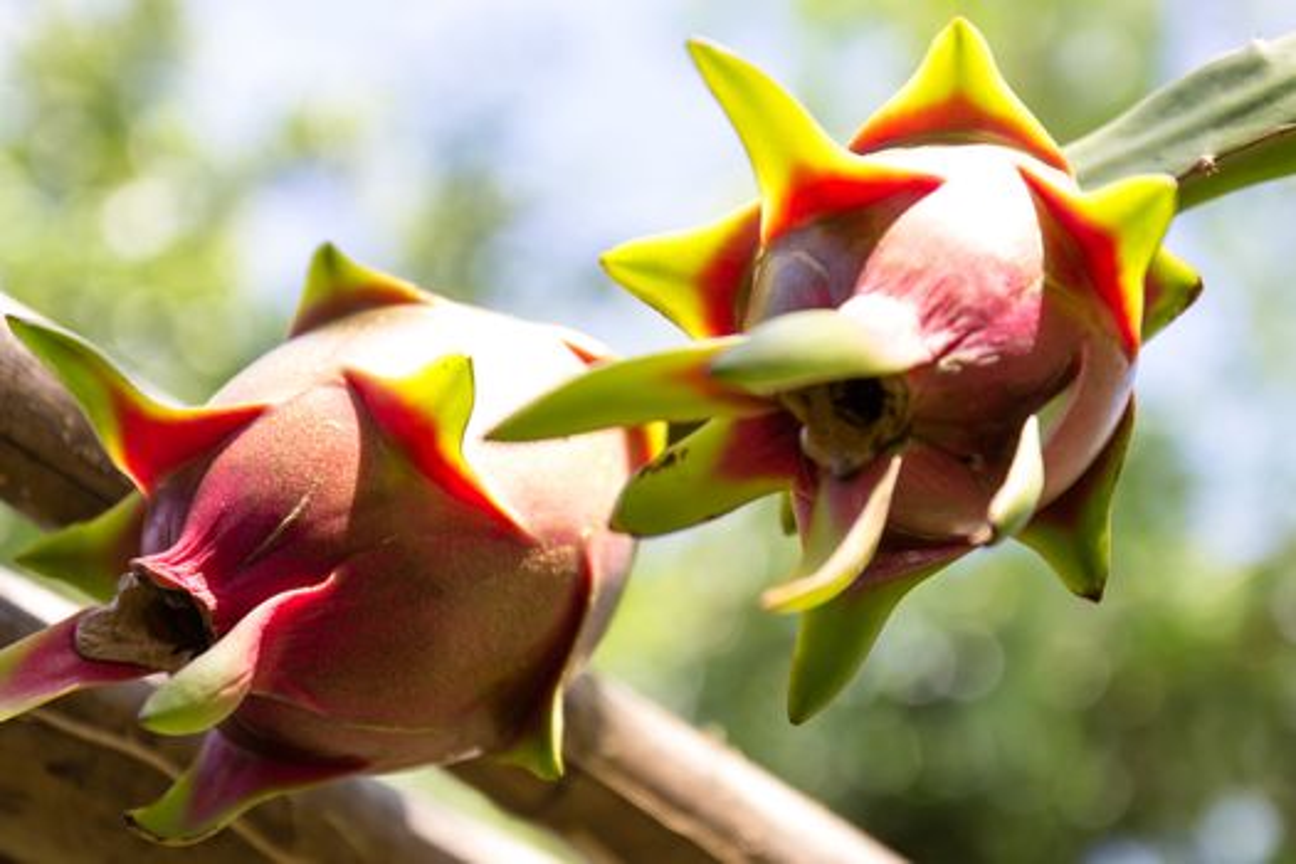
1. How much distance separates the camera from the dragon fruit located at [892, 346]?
0.543 meters
